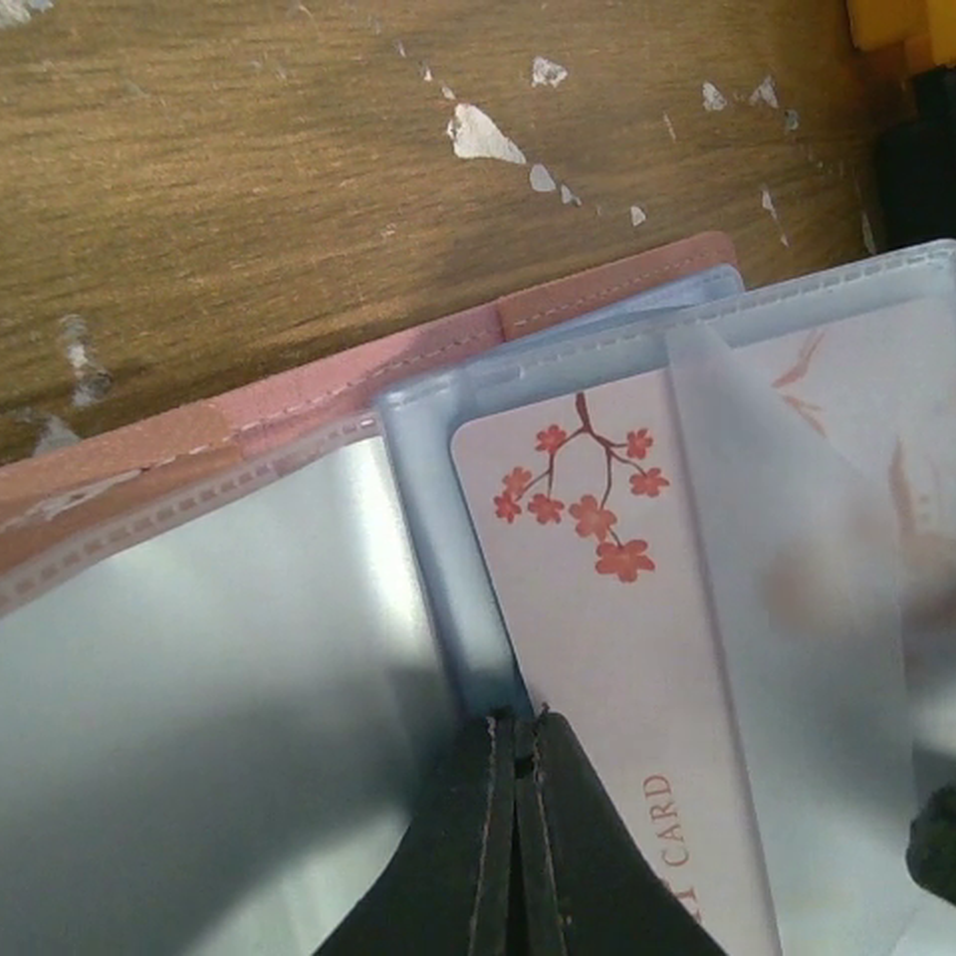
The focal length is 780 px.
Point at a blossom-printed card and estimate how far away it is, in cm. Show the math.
Pixel: (574, 478)
Edges: (534, 699), (719, 662)
Span in the image = sqrt((719 - 534)^2 + (699 - 662)^2) = 189 px
Real span: about 2.2 cm
Depth = focal length * real span / span in the image = 780 * 2.2 / 189 = 9.1 cm
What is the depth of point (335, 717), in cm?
7.9
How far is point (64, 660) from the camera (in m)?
0.061
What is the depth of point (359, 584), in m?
0.081
